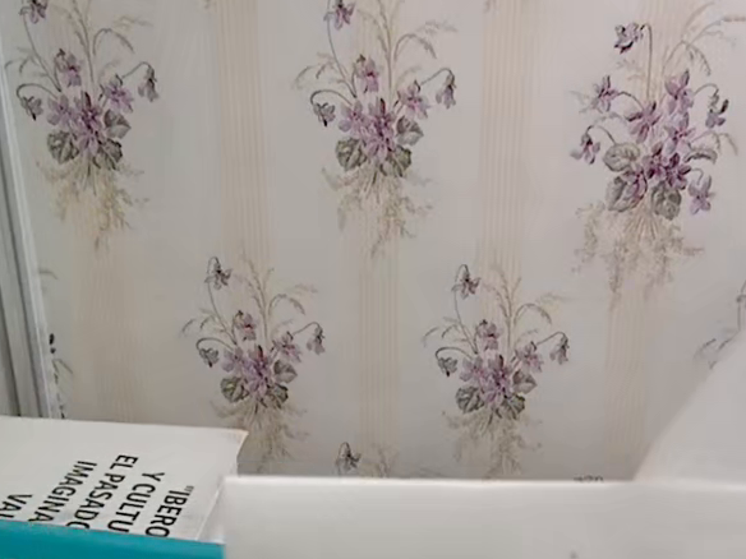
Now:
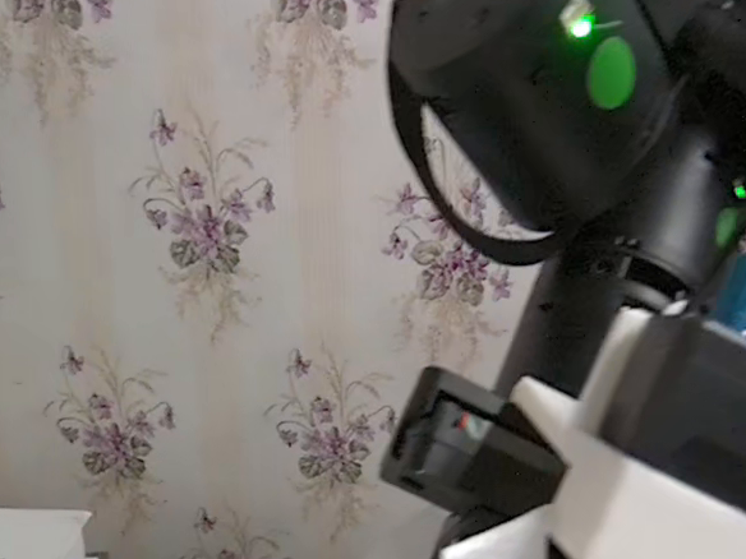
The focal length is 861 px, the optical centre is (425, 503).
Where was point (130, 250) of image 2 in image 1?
[292, 149]
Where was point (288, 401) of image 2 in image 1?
[451, 324]
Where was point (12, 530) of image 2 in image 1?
[167, 445]
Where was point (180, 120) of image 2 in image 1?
[360, 0]
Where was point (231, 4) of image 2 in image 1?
out of view
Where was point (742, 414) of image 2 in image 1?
moved
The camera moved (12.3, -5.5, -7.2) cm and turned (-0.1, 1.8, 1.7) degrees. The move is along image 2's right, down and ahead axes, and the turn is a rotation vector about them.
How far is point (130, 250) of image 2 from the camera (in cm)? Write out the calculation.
Match in image 1: (292, 149)
Lens distortion: small, but non-square pixels can throw off triangulation
Estimated depth ≈ 75.9 cm
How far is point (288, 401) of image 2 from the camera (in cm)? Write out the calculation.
Match in image 1: (451, 324)
Lens distortion: small, but non-square pixels can throw off triangulation
Estimated depth ≈ 80.9 cm
